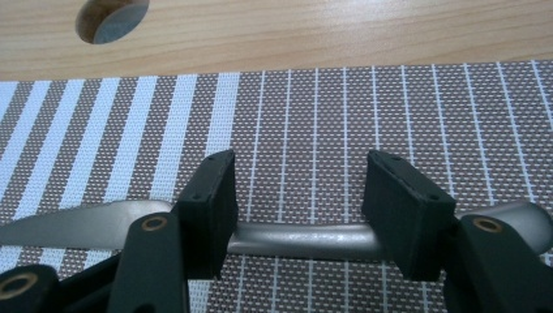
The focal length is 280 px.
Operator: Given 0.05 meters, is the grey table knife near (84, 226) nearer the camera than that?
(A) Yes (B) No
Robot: B
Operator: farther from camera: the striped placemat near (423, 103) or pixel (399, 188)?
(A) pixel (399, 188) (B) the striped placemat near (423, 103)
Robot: B
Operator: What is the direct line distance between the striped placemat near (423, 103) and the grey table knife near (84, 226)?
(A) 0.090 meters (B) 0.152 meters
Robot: B
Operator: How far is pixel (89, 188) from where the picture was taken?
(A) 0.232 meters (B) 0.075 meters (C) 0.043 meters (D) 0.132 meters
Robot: D
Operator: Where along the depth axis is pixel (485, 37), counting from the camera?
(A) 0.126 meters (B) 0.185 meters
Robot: A
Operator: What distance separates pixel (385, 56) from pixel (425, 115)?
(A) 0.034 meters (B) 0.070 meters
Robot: A
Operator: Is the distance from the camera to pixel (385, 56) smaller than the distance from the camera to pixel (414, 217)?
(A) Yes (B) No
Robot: B
